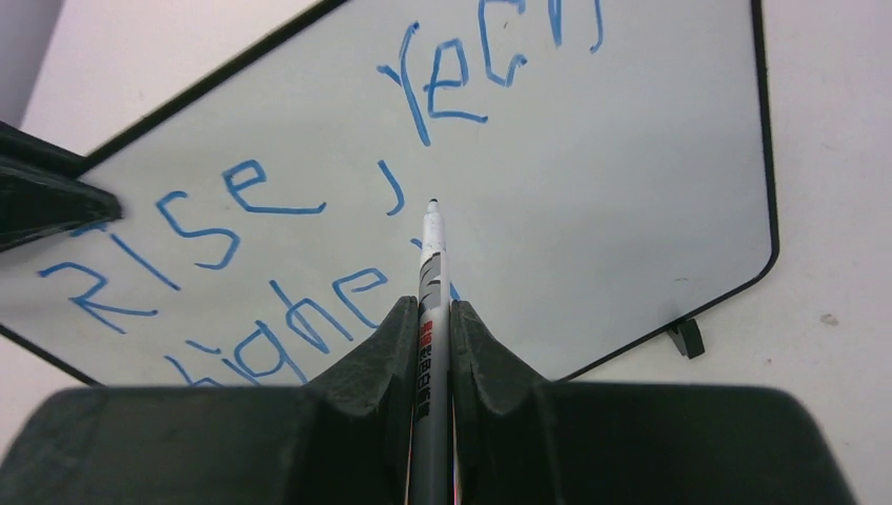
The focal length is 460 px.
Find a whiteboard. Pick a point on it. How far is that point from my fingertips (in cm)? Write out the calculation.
Where the fingertips would meet: at (433, 308), depth: about 14.9 cm
Whiteboard: at (562, 115), depth: about 22.7 cm
Ahead = object depth - fingertip depth = 22.7 - 14.9 = 7.8 cm
Right of the fingertips: about 6.3 cm
Down from the fingertips: about -8.6 cm
Total distance = sqrt(ahead^2 + right^2 + down^2) = sqrt(7.8^2 + 6.3^2 + (-8.6)^2) = 13.2 cm
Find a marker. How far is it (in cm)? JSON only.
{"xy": [431, 431], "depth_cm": 9.3}
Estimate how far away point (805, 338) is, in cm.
33.1
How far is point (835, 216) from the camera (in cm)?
34.4
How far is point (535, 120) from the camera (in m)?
0.226
